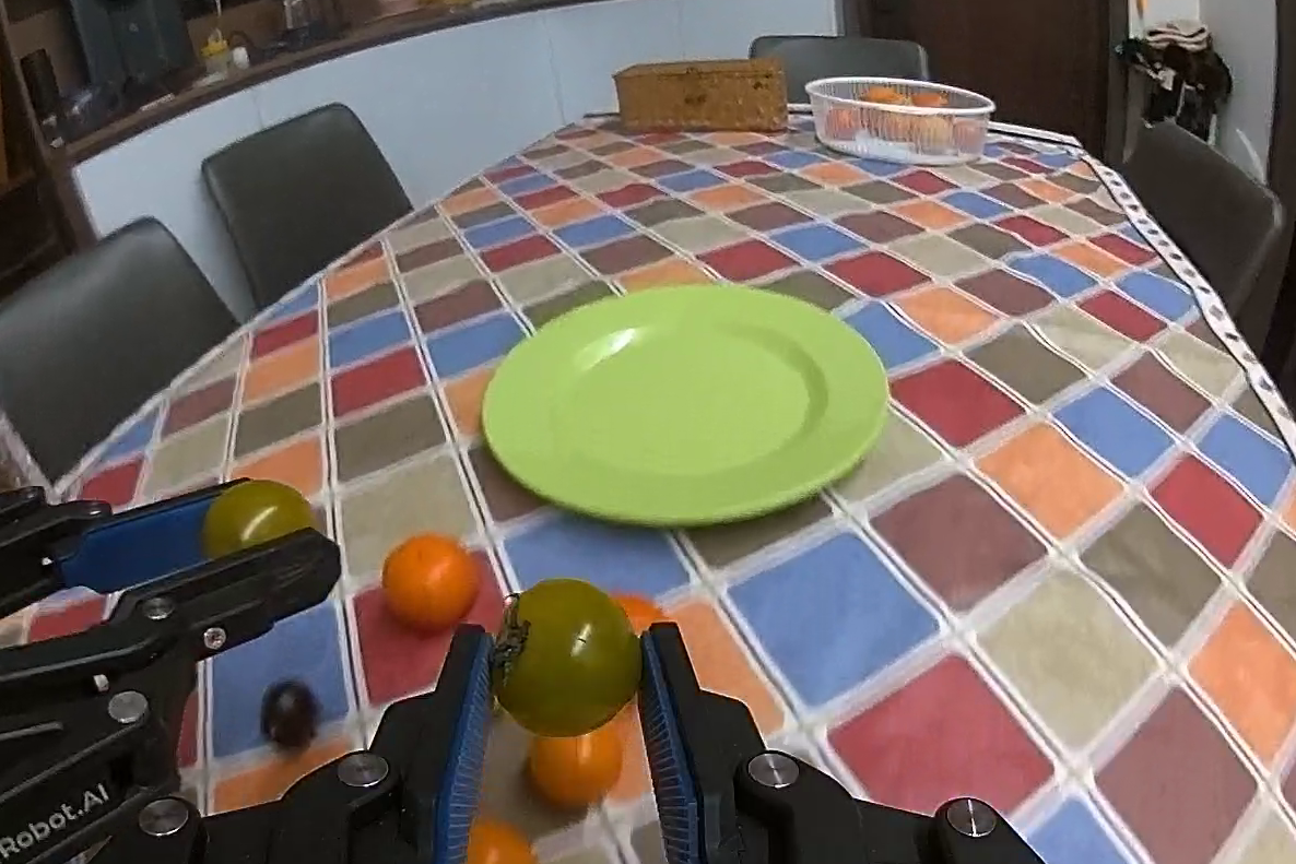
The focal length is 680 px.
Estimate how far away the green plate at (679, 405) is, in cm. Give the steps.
Real size ≈ 21.3 cm
Opposite edges: (483, 428), (887, 383)
Size in pixels = √((887 − 483)² + (428 − 383)²) = 406 px
Distance from the camera = focal length × real size / size in pixels = 680 × 21.3 / 406 = 35.7 cm
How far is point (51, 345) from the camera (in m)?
0.688
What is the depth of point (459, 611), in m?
0.265
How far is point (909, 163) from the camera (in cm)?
67.4
